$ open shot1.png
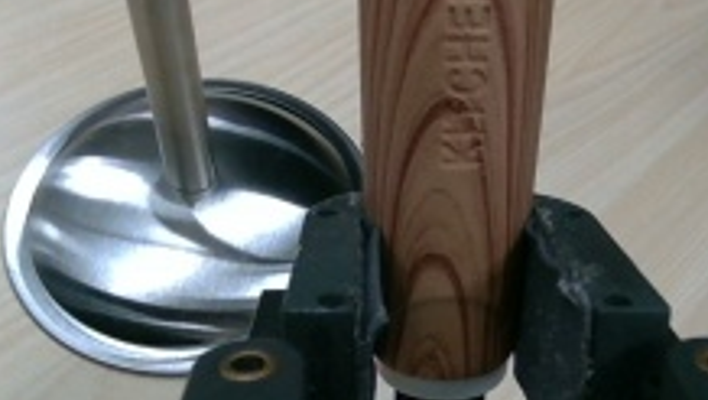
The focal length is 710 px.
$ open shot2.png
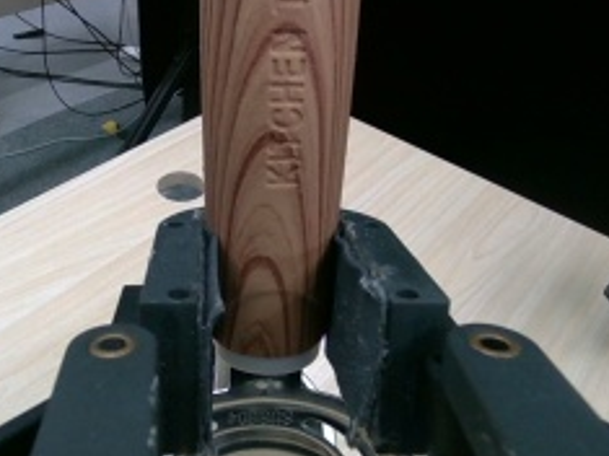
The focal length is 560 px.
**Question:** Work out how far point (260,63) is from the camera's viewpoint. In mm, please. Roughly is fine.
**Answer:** 84 mm.

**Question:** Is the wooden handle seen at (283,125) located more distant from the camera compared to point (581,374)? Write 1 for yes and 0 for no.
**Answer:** 0

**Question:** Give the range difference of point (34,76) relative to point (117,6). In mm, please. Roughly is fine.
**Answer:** -308 mm.

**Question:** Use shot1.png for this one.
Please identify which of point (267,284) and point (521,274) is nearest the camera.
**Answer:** Point (521,274).

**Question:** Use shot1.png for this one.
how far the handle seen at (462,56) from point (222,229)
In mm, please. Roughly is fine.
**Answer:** 202 mm.

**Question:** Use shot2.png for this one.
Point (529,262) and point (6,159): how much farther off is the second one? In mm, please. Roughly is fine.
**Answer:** 936 mm.

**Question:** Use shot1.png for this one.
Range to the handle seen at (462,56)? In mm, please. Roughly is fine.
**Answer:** 86 mm.

